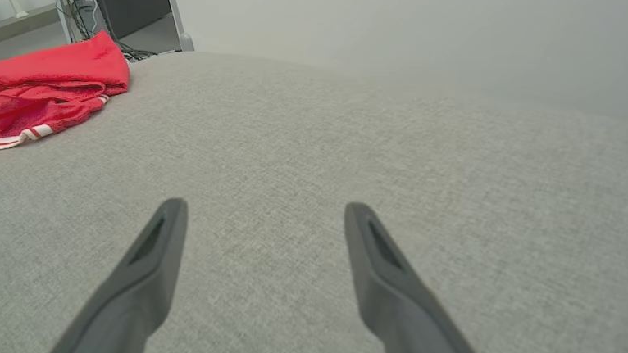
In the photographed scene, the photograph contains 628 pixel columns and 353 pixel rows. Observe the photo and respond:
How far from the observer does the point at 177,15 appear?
1021mm

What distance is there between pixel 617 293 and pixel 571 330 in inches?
1.16

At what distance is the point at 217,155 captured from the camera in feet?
0.911

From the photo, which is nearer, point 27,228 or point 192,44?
point 27,228

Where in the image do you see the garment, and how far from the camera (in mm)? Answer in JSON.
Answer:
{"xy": [9, 100], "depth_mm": 335}

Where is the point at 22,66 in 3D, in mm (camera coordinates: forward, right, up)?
(388, -305, 116)

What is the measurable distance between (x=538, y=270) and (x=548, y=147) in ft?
0.370

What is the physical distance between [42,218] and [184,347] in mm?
151

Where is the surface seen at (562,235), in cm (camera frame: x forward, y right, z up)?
(19.3, 11.3, -2.7)

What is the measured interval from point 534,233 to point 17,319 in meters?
0.251

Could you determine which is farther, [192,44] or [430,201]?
[192,44]

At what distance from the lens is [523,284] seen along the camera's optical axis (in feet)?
0.563

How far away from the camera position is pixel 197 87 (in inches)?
15.89

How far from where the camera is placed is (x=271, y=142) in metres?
0.288

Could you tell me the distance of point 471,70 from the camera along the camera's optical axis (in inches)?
24.75

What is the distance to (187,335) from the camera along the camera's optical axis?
0.161 m

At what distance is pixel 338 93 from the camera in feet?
1.190

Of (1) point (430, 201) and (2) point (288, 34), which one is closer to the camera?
(1) point (430, 201)
